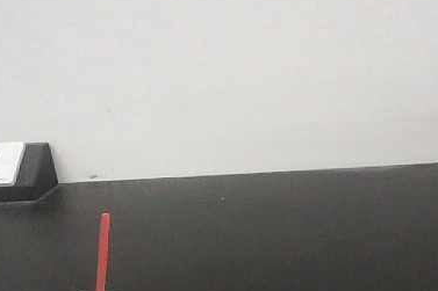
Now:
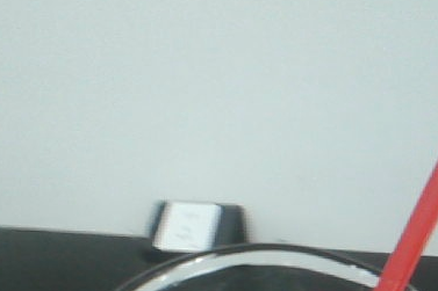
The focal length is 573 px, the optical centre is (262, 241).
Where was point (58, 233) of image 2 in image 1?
out of view
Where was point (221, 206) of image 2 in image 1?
[25, 143]
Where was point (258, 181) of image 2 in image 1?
[63, 115]
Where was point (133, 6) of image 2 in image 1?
out of view
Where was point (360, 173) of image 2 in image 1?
[160, 99]
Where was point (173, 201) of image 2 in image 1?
out of view
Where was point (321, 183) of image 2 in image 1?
[125, 112]
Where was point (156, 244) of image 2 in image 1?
out of view
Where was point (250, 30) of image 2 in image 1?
out of view
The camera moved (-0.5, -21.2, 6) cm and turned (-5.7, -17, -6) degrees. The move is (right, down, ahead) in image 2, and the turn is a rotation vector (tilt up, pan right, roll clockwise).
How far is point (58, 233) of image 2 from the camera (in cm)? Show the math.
In image 1: out of view, so can't triangulate
Depth ≈ 100.5 cm
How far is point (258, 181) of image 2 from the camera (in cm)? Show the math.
In image 1: (63, 115)
Lens distortion: small
With the camera's turn undone = (63, 115) rotated by (5.7, 17, 6) degrees = (254, 51)
Disparity in y = 51 − 181 = -130 px
Pixels from centre = 51 − 241 = -190 px
Depth = (focal length × move down − pixels from centre × move ahead) / disparity = (573 × (-21.2) − (-190) × 6) / (-130) = (-12147.6 − (-1140)) / (-130) = -11007.6 / (-130) = 84.7 cm
